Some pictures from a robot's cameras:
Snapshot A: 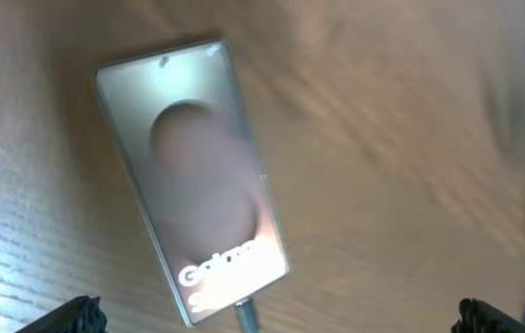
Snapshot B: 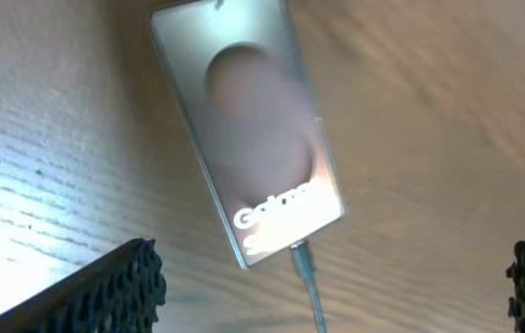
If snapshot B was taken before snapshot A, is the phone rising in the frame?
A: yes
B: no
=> B
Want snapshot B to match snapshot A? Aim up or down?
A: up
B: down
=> A
